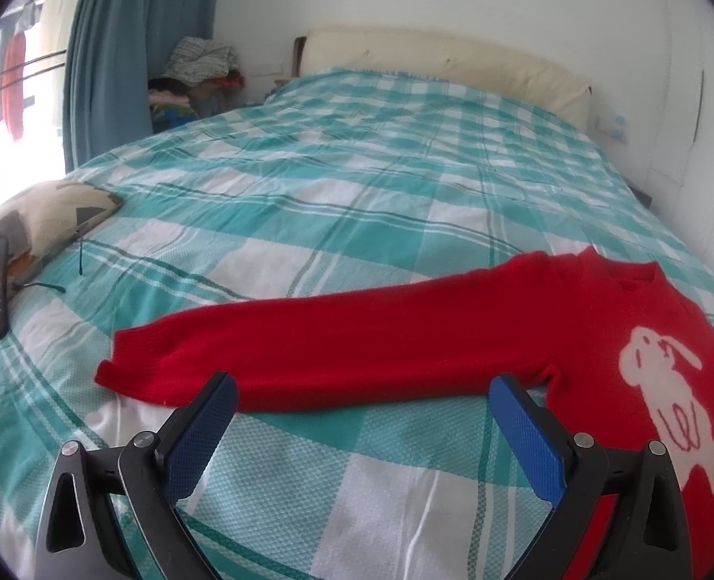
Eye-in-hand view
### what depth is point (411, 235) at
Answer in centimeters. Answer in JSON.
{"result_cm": 32}

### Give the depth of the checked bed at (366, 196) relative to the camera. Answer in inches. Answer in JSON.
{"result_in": 15}

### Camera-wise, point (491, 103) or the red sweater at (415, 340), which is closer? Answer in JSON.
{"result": "red sweater at (415, 340)"}

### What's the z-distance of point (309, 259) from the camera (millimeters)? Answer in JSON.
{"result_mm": 284}

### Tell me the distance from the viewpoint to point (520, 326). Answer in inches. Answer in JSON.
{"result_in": 9}

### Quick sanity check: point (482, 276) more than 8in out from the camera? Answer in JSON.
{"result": true}

